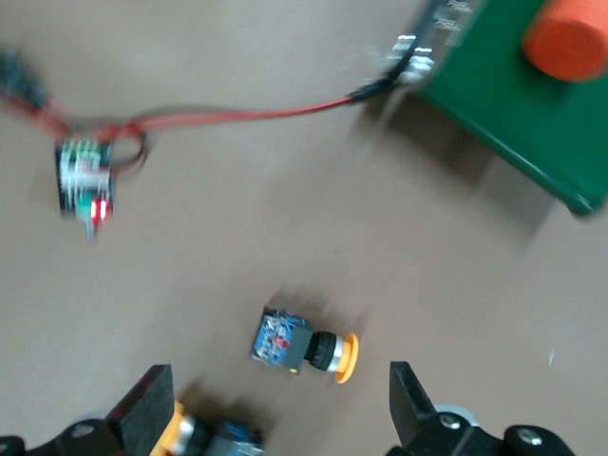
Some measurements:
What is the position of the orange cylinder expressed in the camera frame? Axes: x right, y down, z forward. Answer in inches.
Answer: (6.0, -4.5, 8.4)
